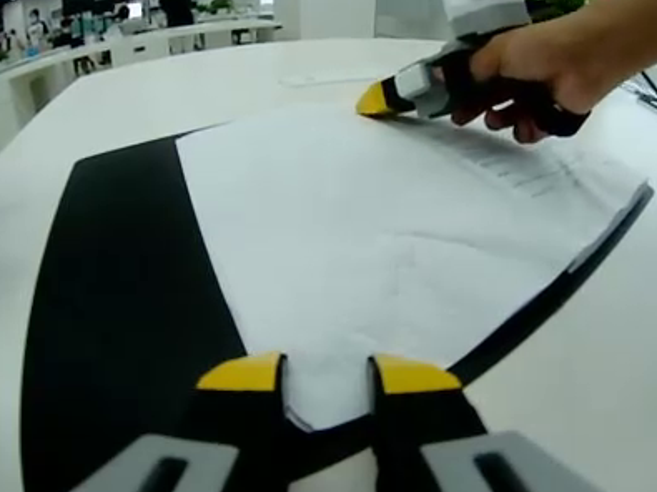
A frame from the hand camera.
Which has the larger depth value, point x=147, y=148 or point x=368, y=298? point x=147, y=148
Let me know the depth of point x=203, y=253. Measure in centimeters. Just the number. 17.9
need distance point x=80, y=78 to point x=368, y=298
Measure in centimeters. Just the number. 98.6
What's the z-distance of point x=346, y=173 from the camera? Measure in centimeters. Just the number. 23.7
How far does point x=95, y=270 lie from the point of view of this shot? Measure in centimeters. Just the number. 16.4
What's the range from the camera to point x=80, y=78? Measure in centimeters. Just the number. 69.0
